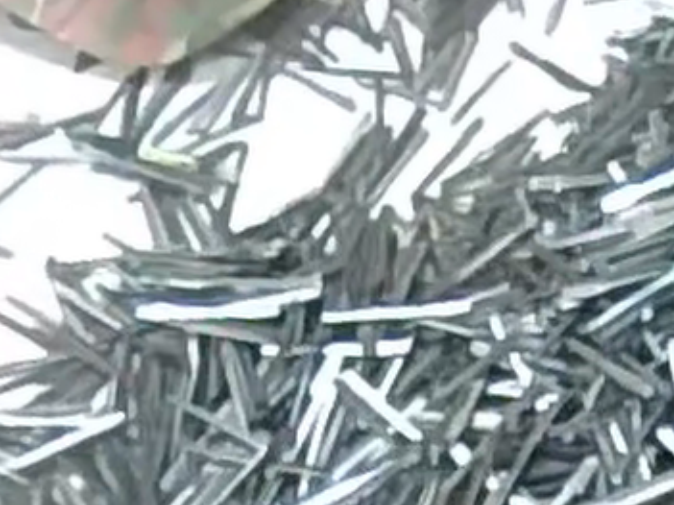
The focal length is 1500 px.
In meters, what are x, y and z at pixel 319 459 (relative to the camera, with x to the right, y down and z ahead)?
(-0.007, 0.090, 0.659)

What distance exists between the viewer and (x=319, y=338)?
27.78 inches

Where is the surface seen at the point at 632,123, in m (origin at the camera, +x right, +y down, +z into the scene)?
(0.142, -0.062, 0.714)

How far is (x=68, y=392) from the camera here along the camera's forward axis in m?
0.728

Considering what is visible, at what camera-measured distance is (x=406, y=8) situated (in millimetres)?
934

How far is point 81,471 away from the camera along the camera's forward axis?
27.02 inches

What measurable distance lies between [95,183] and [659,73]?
1.057 feet

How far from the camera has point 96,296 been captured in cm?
77.9

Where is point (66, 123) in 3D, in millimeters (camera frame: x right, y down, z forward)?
(-158, -76, 904)

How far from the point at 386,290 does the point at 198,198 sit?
0.147 m

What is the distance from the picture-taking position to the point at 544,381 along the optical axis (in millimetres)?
649

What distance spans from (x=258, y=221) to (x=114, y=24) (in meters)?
0.184

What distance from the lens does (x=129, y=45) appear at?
35.68 inches

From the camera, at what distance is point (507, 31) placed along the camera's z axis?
904 mm

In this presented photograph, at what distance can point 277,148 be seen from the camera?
0.851 m
